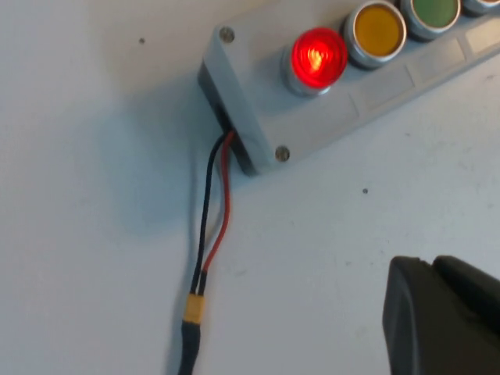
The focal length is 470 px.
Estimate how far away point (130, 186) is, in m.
0.270
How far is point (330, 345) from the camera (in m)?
0.288
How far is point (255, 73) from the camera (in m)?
0.216
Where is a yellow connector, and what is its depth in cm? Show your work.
Pixel: (195, 306)
Endpoints: (191, 323), (197, 295)
Size in pixels = √((197 - 191)² + (323 - 295)²) = 29 px
True size ≈ 1.6 cm
Depth = focal length × true size / size in pixels = 470 × 1.6 / 29 = 25.9 cm
